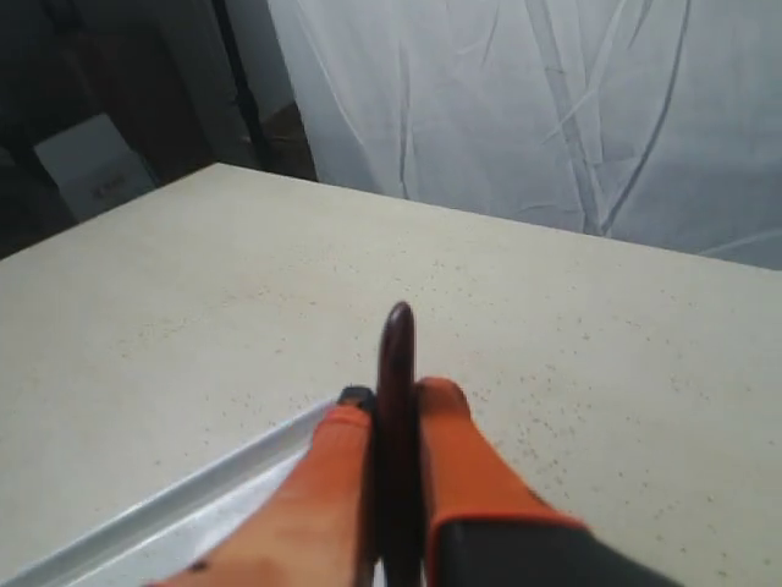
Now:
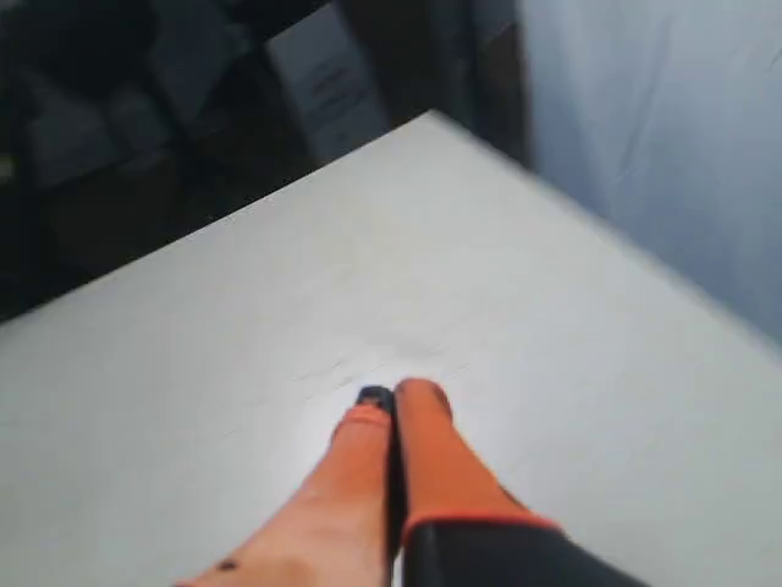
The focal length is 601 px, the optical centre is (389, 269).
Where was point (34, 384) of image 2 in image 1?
out of view
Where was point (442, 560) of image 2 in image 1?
on the gripper
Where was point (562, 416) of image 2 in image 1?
[387, 302]
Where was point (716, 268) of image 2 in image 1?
hidden
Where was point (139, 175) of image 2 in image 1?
out of view
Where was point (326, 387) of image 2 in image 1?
[148, 341]
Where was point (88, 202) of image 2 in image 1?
out of view
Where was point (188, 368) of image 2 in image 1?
out of view
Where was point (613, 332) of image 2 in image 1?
[421, 244]
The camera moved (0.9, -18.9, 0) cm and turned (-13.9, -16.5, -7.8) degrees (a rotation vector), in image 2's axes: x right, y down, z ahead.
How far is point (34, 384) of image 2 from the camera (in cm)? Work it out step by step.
Match in image 1: out of view, so can't triangulate
Depth by eye ≈ 65.1 cm
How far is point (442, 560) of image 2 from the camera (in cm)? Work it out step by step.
Match in image 1: it moves with the camera, so can't triangulate
Depth by eye ≈ 6.3 cm
